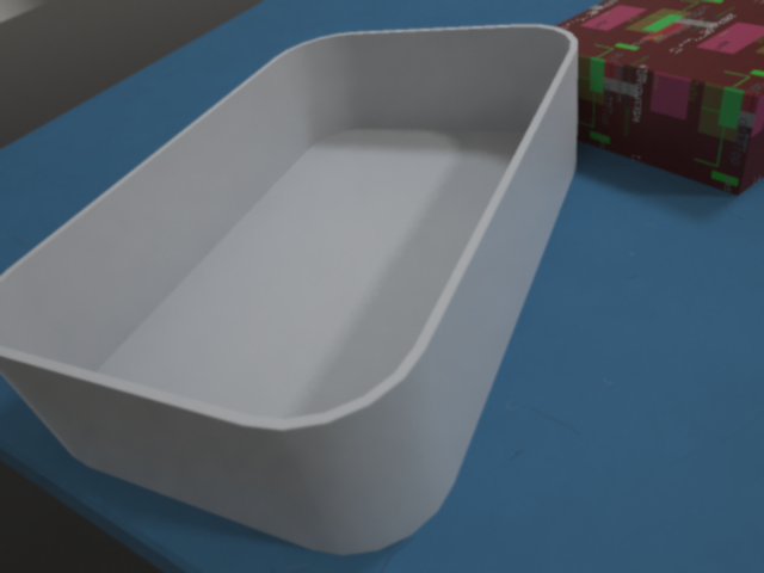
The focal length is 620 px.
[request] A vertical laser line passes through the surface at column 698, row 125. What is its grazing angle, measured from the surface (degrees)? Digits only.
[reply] 0
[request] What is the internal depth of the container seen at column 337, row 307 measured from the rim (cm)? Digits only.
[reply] 5
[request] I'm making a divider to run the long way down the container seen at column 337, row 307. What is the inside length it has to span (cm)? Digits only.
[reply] 24
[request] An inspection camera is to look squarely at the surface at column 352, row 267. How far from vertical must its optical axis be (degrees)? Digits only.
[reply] 0
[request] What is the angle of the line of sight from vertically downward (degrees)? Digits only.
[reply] 51
